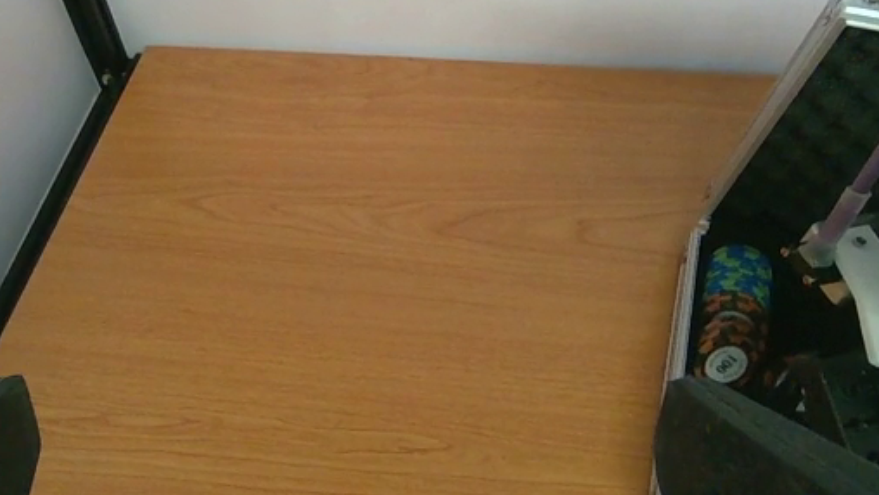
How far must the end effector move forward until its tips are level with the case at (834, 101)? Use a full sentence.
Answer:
Moving straight along its axis, the tool tip reaches the level of the case after 0.253m.
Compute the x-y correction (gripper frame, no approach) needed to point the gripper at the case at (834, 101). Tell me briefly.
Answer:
Move the gripper 0.247m to the right and 0.037m down.
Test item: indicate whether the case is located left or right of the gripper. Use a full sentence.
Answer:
Horizontally, the case is offset from the gripper to the right.
